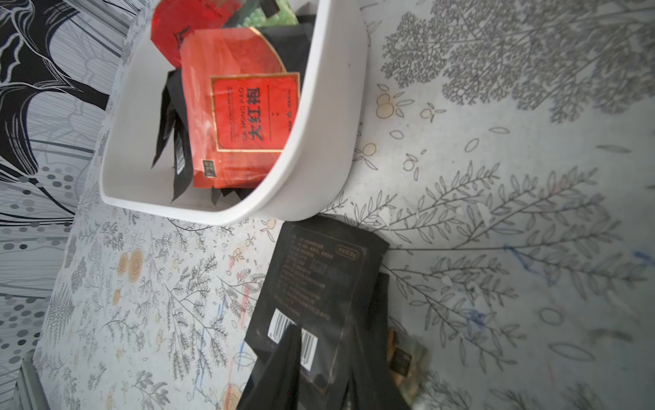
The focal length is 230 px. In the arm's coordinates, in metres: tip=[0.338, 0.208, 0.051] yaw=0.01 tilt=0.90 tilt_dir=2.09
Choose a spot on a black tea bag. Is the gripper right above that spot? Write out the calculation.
Black tea bag: pixel (319, 277)
Spot straight below the gripper: (360, 323)
Error right in the image ≈ -0.019 m
Error up in the image ≈ 0.022 m
Image right, in the arm's axes = (cos(yaw), sin(yaw)) = (cos(0.01), sin(0.01)) = (1.000, 0.010)
Image up, in the arm's axes = (-sin(yaw), cos(yaw)) = (-0.010, 1.000)
Move = error right · image right + error up · image up = -0.019 · (1.000, 0.010) + 0.022 · (-0.010, 1.000) = (-0.019, 0.022) m
New position = tip + move = (0.338, 0.208) + (-0.019, 0.022) = (0.319, 0.230) m
Length of the move = √((-0.019)² + 0.022²) = 0.029 m
Lined up (within 0.02 m)? 0.029 ≥ 0.02, so no
